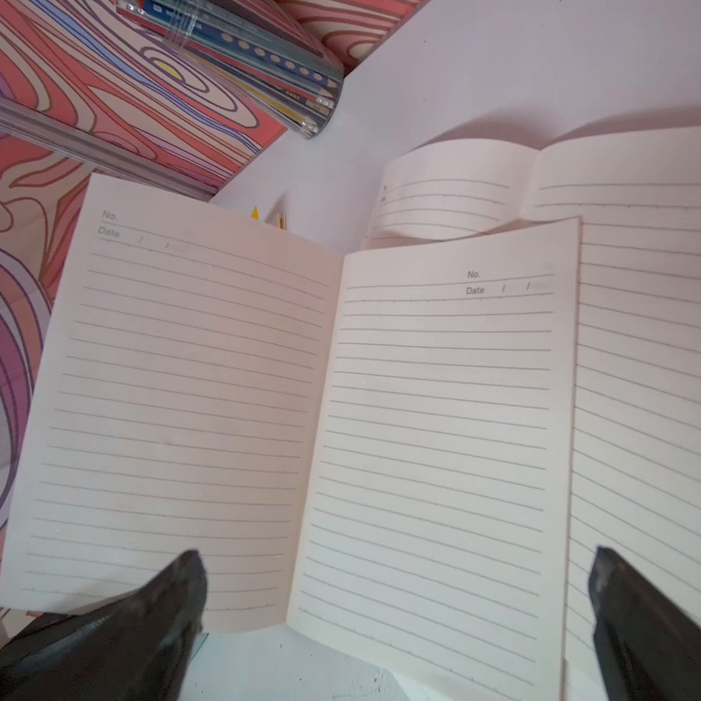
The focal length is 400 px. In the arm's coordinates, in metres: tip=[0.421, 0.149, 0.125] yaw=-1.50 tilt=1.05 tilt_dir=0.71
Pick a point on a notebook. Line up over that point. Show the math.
Notebook: at (295, 410)
Spot straight below the gripper: (588, 535)
Offset right in the picture ≈ -0.156 m
Offset up in the picture ≈ 0.060 m
Picture right, in the arm's axes = (cos(yaw), sin(yaw)) = (cos(-1.50), sin(-1.50)) = (0.071, -0.997)
Picture up, in the arm's axes = (-sin(yaw), cos(yaw)) = (0.997, 0.071)
Move = offset right × picture right + offset up × picture up = -0.156 × (0.071, -0.997) + 0.060 × (0.997, 0.071) = (0.049, 0.160) m
New position = tip + move = (0.421, 0.149) + (0.049, 0.160) = (0.470, 0.309) m
Length of the move = √(0.049² + 0.160²) = 0.167 m
Already lined up (within 0.02 m)? 0.167 ≥ 0.02, so no
